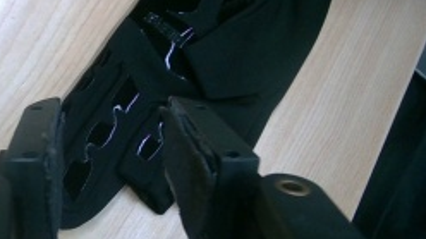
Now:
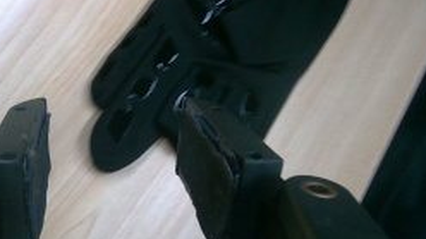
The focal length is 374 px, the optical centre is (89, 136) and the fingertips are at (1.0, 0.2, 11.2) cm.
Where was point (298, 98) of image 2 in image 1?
[273, 130]
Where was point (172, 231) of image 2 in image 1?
out of view
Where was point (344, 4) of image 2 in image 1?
[319, 25]
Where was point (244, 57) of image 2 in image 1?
[213, 91]
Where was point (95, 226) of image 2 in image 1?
out of view
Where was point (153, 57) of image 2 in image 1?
[112, 99]
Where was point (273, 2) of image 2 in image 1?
[242, 29]
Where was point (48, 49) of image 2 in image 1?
[0, 95]
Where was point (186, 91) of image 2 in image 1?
[149, 135]
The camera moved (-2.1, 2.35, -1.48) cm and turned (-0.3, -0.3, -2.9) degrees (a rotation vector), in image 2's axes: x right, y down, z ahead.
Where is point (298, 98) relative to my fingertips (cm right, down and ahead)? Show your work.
Same point in image 1: (273, 130)
Lens distortion: small
With the camera's turn undone = (273, 130) rotated by (0.3, 0.3, 2.9) degrees = (276, 137)
Parallax in y = 137 - 98 = 39 px
Pixels from centre = 137 - 136 = 1 px
Depth = (focal length * move down - pixels from centre * move ahead) / parallax = (374 * 2.35 - 1 * (-1.48)) / 39 = (878.9 - (-1.48)) / 39 = 880.38 / 39 = 22.6 cm
Right of the camera = (x - centre x) * depth / focal length = (298 - 89) * 22.6 / 374 = 12.6 cm
Down from the camera = (y - centre y) * depth / focal length = (98 - 136) * 22.6 / 374 = -2.3 cm
Offset = (right, down, depth) - fingertips = (12.6, -2.3, 22.6) - (1.0, 0.2, 11.2) = (11.6, -2.5, 11.4) cm
If I closed now, would that point be between the fingertips? no
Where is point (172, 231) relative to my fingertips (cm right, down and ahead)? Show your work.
Same point in image 1: out of view, so can't triangulate
Depth by eye: about 19.7 cm
Right of the camera = (x - centre x) * depth / focal length = (172 - 89) * 19.7 / 374 = 4.4 cm
Down from the camera = (y - centre y) * depth / focal length = (231 - 136) * 19.7 / 374 = 5.0 cm
Offset = (right, down, depth) - fingertips = (4.4, 5.0, 19.7) - (1.0, 0.2, 11.2) = (3.4, 4.8, 8.5) cm
If I closed now, would that point be between the fingertips? no
